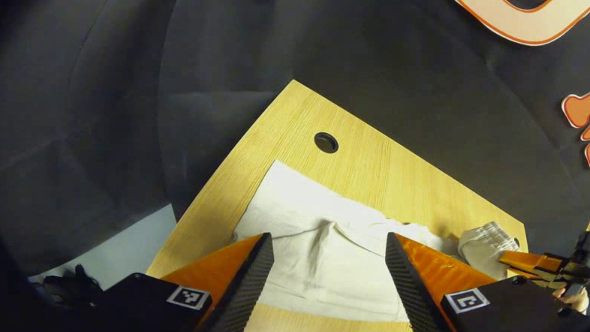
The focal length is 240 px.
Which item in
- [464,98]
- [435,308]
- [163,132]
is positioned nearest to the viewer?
[435,308]

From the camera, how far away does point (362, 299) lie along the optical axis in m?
0.307

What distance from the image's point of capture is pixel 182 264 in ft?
0.844

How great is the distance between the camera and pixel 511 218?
660 millimetres

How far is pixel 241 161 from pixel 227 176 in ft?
0.134

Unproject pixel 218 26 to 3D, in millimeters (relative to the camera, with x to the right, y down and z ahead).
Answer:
(-145, -264, 335)

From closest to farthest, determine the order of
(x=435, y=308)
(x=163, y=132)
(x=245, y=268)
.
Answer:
(x=435, y=308)
(x=245, y=268)
(x=163, y=132)

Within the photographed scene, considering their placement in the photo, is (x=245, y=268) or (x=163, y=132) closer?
(x=245, y=268)

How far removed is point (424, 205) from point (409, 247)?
45.3 centimetres

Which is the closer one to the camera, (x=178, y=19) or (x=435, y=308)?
(x=435, y=308)

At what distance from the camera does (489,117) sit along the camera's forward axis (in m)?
0.380

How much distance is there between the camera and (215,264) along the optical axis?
11.0 cm

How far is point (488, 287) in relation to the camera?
0.059 meters

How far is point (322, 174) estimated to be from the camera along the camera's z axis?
0.436m

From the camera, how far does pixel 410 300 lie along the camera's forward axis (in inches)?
3.38

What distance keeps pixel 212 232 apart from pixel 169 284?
0.751ft

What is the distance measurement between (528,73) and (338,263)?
1.697 feet

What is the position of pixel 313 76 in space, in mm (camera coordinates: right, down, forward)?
(37, -222, 495)

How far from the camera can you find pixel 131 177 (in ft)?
1.588

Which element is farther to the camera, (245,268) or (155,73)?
(155,73)

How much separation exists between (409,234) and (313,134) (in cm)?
30.1

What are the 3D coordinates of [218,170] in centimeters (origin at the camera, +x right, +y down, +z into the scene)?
(-11.8, 0.9, 35.6)

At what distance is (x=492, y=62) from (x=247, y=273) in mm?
489
